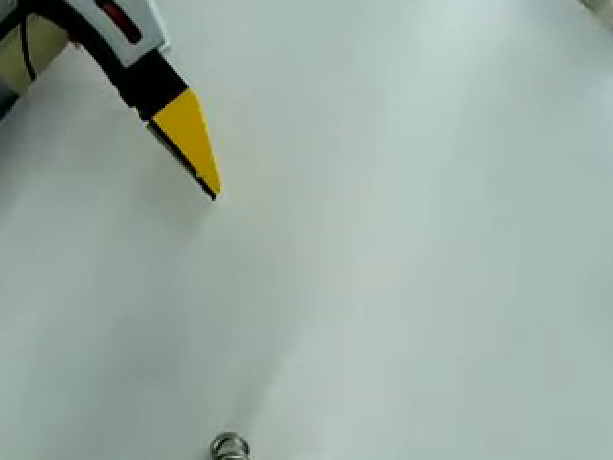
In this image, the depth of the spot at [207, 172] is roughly 0.182 metres.
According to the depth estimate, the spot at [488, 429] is 0.196 metres from the camera.
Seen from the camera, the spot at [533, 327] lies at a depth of 0.223 metres.
